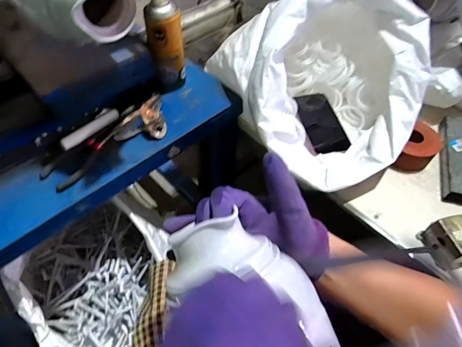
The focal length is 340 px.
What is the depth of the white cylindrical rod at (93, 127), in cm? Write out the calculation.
Opposite edges: (61, 147), (117, 110)
Real size ≈ 12.2 cm
Apparent size = √((117 - 61)² + (147 - 110)²) = 67 px
Distance = focal length · real size / apparent size = 340 · 12.2 / 67 = 61.9 cm
